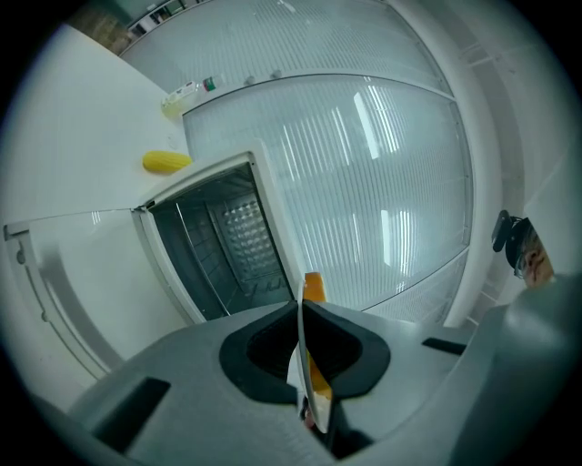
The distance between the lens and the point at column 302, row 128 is 386 mm.
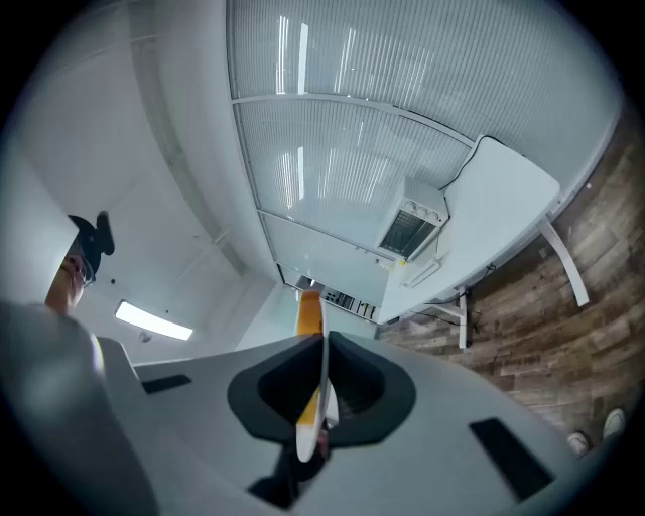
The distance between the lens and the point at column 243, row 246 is 2535 mm.
